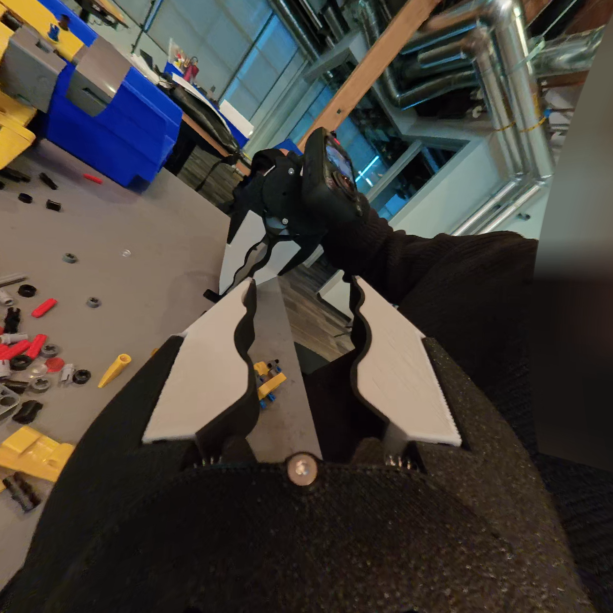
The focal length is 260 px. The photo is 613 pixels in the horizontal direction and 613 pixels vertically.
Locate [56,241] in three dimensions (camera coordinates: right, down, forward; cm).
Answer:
(-19.5, -5.0, 20.1)

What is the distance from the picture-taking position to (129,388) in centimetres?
7.3

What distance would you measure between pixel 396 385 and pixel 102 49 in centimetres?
31.5

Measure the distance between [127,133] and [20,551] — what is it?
0.364 metres

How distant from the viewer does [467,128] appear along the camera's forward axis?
109.71 inches

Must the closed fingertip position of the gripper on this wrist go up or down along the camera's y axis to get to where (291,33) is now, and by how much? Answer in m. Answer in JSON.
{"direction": "up", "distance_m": 5.002}

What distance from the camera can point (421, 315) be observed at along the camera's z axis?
1.057 ft

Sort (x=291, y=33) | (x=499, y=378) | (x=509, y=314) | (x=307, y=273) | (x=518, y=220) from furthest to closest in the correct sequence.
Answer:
(x=291, y=33) > (x=307, y=273) > (x=518, y=220) > (x=509, y=314) > (x=499, y=378)

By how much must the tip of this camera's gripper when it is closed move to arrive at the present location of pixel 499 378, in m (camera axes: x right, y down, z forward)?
(0.172, 0.078, 0.077)

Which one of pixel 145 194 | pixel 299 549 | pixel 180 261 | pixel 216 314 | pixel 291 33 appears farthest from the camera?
pixel 291 33

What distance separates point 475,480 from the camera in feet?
0.177

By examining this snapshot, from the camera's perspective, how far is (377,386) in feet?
0.243

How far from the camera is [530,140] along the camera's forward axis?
213.8 cm

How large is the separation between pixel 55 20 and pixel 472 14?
9.035ft

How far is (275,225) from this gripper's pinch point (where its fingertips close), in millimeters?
138

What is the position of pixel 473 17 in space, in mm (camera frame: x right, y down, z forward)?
(1161, -2002, 1783)

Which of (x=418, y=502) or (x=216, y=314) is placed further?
(x=216, y=314)

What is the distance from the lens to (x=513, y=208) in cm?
247.7

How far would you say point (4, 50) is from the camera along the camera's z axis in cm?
16.4

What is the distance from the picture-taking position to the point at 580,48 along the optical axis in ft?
5.212

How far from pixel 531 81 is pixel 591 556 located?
287.9cm

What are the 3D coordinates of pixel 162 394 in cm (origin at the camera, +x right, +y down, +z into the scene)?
(-4.0, 2.4, 7.1)

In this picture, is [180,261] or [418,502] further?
[180,261]

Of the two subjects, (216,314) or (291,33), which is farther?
(291,33)

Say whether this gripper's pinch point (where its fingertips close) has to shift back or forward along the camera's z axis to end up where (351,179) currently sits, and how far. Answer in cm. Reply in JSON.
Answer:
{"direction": "forward", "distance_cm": 3.5}

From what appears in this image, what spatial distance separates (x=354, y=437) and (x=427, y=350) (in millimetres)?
221

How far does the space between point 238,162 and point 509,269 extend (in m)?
1.554
